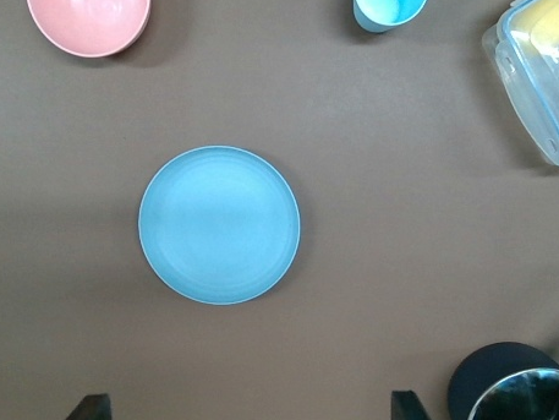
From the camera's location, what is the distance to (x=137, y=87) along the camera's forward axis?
0.583 meters

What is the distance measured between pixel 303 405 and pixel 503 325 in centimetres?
28.7

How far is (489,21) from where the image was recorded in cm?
56.2

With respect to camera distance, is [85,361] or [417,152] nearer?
[417,152]

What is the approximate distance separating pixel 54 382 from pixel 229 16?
20.92 inches

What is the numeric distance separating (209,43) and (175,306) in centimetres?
33.4

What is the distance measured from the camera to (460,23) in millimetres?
563

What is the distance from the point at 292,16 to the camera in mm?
567

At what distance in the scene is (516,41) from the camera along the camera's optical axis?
509 mm

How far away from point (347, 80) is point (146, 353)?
0.439 metres

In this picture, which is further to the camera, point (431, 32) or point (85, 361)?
point (85, 361)

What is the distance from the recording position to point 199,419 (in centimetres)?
64.0

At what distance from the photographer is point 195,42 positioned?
574 mm

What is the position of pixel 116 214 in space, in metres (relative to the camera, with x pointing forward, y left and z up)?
(0.606, 0.208, -0.006)

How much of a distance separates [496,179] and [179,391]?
0.499m

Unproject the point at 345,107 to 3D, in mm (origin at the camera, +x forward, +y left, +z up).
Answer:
(581, -81, 125)

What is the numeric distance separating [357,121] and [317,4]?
0.145 m

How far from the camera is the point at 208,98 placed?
22.99 inches

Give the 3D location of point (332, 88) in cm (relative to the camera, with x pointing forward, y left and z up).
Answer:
(57.8, -6.4, 14.7)

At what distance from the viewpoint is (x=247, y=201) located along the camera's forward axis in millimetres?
596
